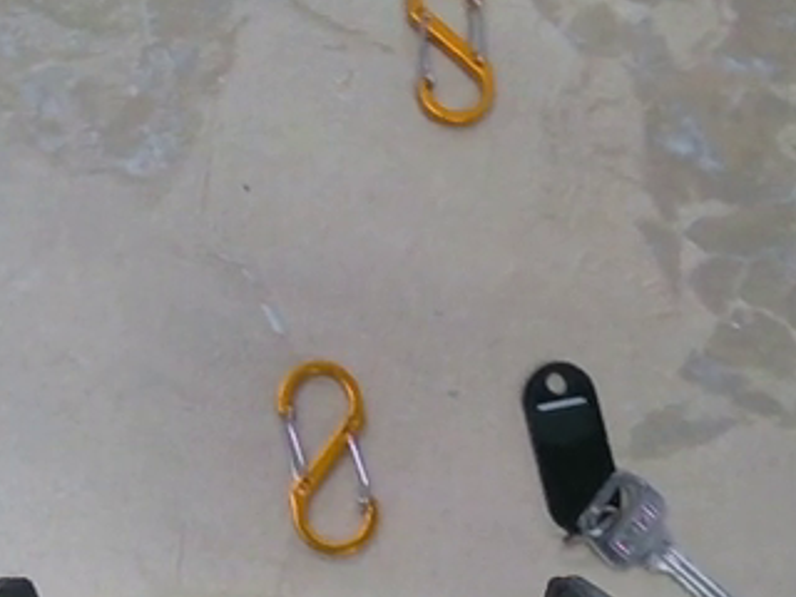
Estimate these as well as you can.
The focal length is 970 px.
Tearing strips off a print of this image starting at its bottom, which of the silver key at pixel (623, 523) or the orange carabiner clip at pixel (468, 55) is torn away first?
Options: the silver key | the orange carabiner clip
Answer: the silver key
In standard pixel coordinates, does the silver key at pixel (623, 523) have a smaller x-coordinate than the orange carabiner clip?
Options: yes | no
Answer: no
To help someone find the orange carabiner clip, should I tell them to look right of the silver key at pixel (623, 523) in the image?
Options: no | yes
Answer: no
